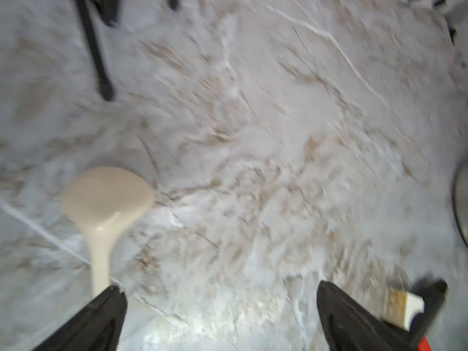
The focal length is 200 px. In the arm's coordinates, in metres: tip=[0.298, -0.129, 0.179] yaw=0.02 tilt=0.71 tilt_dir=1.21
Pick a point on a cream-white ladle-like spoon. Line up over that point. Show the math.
Cream-white ladle-like spoon: at (120, 198)
Where the gripper would land: (180, 249)
Offset right in the picture ≈ -0.069 m
Offset up in the picture ≈ 0.054 m
Picture right, in the arm's axes = (cos(yaw), sin(yaw)) = (cos(0.02), sin(0.02)) = (1.000, 0.020)
Picture up, in the arm's axes = (-sin(yaw), cos(yaw)) = (-0.020, 1.000)
Move = offset right * picture right + offset up * picture up = -0.069 * (1.000, 0.020) + 0.054 * (-0.020, 1.000) = (-0.070, 0.053) m
Goal = tip + move = (0.298, -0.129) + (-0.070, 0.053) = (0.228, -0.076) m
Length of the move = sqrt((-0.070)^2 + 0.053^2) = 0.088 m
Already lined up (within 0.02 m)? 0.088 >= 0.02, so no
